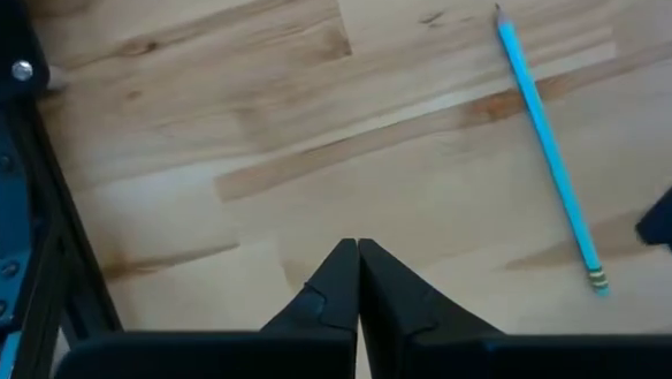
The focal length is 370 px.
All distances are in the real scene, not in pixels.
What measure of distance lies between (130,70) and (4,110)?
0.207 feet

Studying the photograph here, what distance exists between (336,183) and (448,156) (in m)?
0.067

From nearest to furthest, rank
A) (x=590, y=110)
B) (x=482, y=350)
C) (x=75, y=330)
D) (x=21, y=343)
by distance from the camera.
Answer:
(x=482, y=350) < (x=21, y=343) < (x=75, y=330) < (x=590, y=110)

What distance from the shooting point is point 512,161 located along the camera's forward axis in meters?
0.222

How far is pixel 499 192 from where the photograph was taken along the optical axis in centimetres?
22.4

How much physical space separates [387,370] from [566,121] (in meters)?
0.208

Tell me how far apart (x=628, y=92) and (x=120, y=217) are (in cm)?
30.6

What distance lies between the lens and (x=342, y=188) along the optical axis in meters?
0.218

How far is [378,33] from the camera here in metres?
0.208

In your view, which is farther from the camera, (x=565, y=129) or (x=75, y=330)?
(x=565, y=129)

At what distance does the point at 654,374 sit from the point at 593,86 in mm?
232

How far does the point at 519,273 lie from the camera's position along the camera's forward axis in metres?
0.231

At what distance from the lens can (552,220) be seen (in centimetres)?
22.8

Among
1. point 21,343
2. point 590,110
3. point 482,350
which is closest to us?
point 482,350

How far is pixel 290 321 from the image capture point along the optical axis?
60mm

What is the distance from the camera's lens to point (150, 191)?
0.691ft

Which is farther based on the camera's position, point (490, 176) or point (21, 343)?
point (490, 176)

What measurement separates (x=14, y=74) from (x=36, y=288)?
10.5 centimetres

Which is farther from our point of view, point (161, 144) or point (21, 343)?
point (161, 144)

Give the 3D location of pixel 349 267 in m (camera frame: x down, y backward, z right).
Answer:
(0.017, -0.083, 0.003)

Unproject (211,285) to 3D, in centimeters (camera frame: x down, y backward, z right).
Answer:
(5.7, -22.0, -7.5)

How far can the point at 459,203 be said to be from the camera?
0.733 ft

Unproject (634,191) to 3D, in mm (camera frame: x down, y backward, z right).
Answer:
(1, -229, 181)
